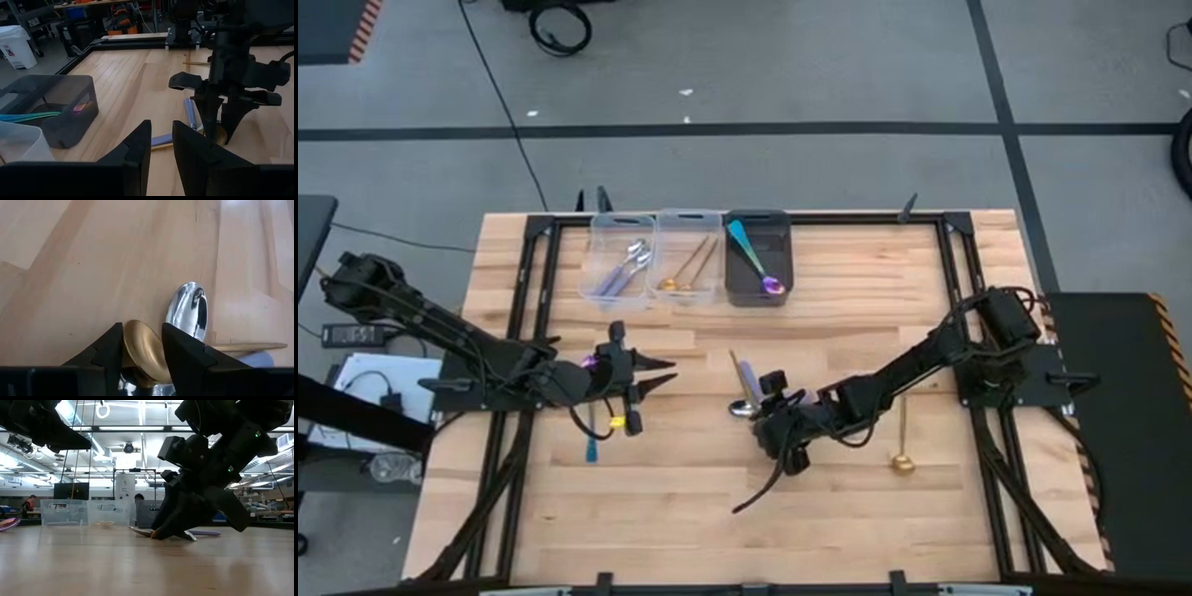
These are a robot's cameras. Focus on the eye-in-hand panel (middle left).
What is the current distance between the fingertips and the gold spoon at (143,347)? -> 20 millimetres
